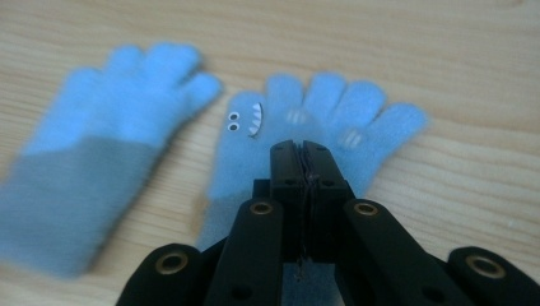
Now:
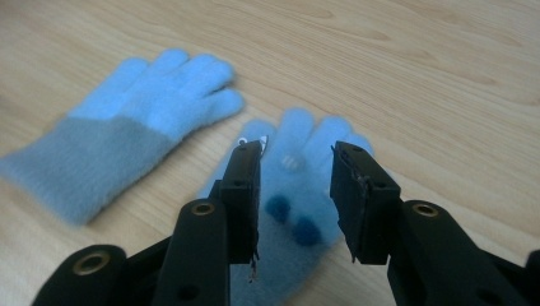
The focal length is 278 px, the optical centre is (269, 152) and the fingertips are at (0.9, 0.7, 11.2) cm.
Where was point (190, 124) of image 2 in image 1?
[170, 123]
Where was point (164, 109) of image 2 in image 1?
[135, 115]
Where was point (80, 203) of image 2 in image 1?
[71, 250]
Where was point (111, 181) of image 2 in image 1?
[99, 214]
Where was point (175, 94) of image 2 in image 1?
[141, 96]
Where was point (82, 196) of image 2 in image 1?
[70, 242]
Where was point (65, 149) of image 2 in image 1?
[30, 195]
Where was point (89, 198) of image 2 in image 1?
[80, 241]
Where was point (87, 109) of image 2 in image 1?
[42, 141]
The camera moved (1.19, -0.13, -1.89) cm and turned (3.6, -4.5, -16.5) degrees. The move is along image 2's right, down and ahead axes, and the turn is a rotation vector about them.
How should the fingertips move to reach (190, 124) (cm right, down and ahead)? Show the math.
In image 1: (170, 123)
Lens distortion: small
Corrected for the turn = (170, 123) rotated by (-3.6, 4.5, 16.5) degrees = (204, 118)
Parallax in x = 204 - 190 = 14 px
Pixels from centre = 204 - 269 = -65 px
Depth = (focal length * move right - pixels from centre * move ahead) / parallax = (278 * 1.19 - (-65) * (-1.89)) / 14 = (330.82 - 122.85) / 14 = 207.97 / 14 = 14.9 cm
Right of the camera = (x - centre x) * depth / focal length = (190 - 269) * 14.9 / 278 = -4.2 cm
Down from the camera = (y - centre y) * depth / focal length = (124 - 152) * 14.9 / 278 = -1.5 cm
Offset = (right, down, depth) - fingertips = (-4.2, -1.5, 14.9) - (0.9, 0.7, 11.2) = (-5.1, -2.2, 3.7) cm
Between the fingers? no
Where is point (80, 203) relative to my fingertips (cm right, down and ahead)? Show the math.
In image 1: (71, 250)
Lens distortion: small
Corrected for the turn = (71, 250) rotated by (-3.6, 4.5, 16.5) degrees = (78, 208)
Parallax in y = 208 - 203 = 5 px, too small to triangulate
Depth by eye ≈ 12.8 cm
Right of the camera = (x - centre x) * depth / focal length = (80 - 269) * 12.8 / 278 = -8.7 cm
Down from the camera = (y - centre y) * depth / focal length = (203 - 152) * 12.8 / 278 = 2.3 cm
Offset = (right, down, depth) - fingertips = (-8.7, 2.3, 12.8) - (0.9, 0.7, 11.2) = (-9.6, 1.6, 1.6) cm
Between the fingers? no
